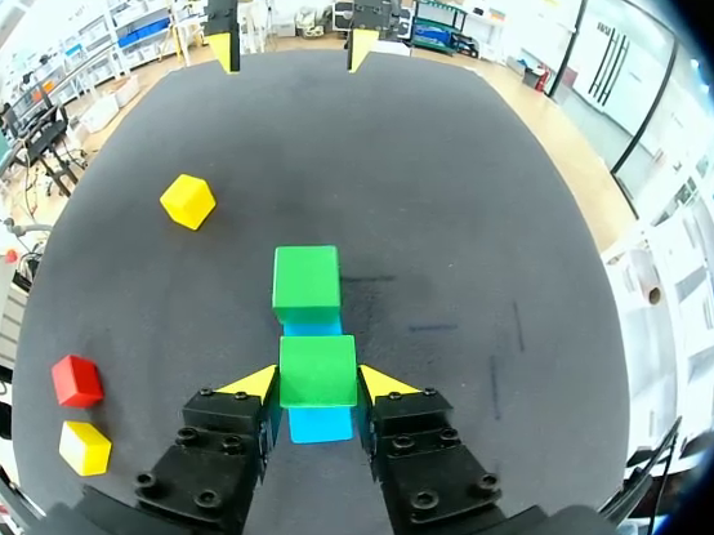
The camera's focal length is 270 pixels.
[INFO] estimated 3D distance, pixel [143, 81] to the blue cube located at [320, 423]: 394.4 cm
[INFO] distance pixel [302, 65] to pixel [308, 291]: 43.6 cm
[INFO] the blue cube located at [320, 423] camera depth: 11.4 cm
